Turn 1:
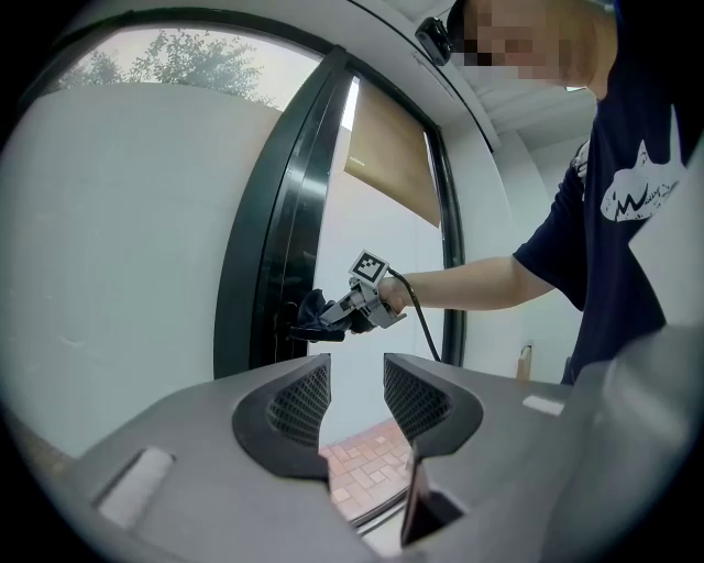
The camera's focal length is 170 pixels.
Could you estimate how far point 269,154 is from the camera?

0.29 m

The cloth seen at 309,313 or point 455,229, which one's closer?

the cloth seen at 309,313

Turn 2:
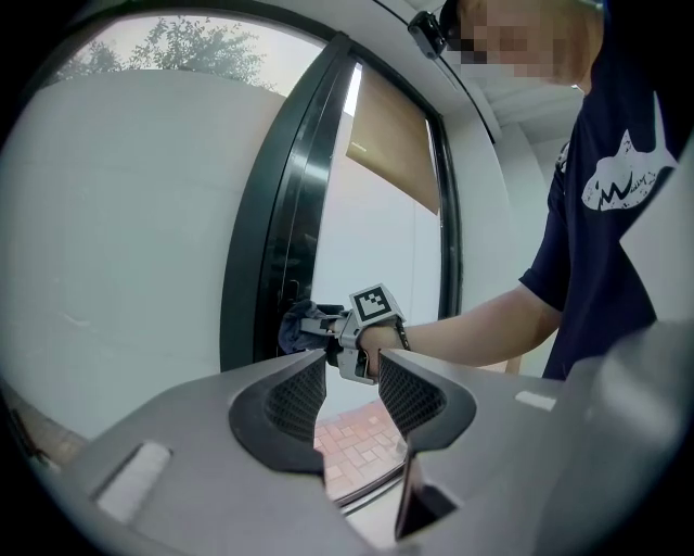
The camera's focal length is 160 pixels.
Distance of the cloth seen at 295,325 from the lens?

0.31 m

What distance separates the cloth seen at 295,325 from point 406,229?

0.54 m

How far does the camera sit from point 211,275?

0.25 m

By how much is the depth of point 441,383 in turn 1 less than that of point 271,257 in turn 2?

0.24 m

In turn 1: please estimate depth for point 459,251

0.84 m

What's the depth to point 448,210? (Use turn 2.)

0.86 m

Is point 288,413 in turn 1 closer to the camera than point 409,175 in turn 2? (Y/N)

Y

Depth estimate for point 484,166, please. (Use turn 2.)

0.74 m

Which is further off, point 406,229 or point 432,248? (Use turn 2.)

point 432,248

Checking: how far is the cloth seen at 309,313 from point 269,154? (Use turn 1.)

0.36 m

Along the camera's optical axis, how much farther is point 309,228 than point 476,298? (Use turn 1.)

0.08 m

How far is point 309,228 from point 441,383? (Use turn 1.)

0.38 m

